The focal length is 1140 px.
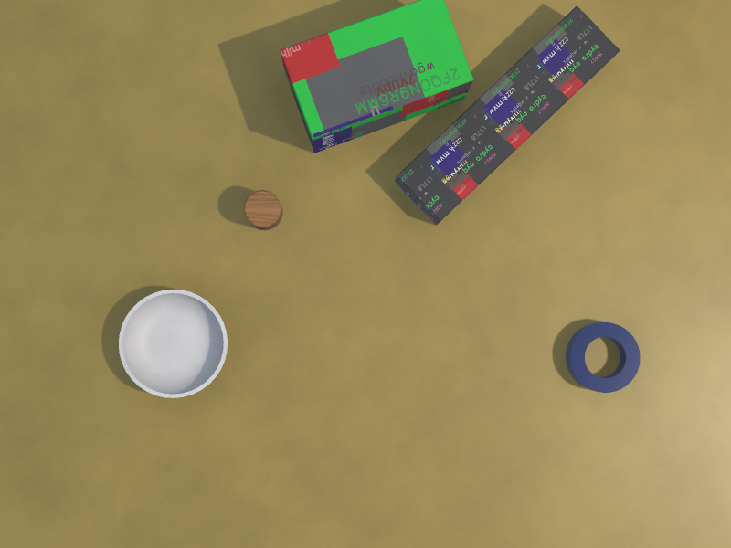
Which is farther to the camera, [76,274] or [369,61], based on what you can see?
[76,274]

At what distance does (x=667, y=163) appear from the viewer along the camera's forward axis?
899 mm

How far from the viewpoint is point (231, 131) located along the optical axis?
35.17 inches

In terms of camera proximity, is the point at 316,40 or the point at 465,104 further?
the point at 465,104

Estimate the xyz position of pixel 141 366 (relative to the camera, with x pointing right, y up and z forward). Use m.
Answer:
(-0.173, -0.071, 0.874)

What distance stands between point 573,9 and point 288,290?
0.308 meters

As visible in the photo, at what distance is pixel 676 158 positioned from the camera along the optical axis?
90.0 cm

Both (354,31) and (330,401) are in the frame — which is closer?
(354,31)

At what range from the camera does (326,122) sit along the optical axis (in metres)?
0.822

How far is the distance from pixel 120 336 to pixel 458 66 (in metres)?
0.324

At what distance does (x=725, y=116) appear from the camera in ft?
2.959

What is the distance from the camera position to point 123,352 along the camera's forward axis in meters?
0.863

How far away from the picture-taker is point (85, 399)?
88.1 centimetres

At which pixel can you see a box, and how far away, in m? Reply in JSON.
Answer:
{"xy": [506, 115], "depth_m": 0.862}

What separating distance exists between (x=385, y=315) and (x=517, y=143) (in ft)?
0.549

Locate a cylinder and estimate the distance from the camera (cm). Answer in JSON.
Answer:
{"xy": [263, 210], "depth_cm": 85.9}

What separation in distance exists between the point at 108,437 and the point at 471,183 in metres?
0.342

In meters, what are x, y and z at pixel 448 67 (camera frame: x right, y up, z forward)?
(0.060, 0.151, 0.826)

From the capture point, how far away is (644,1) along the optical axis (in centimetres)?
90.5
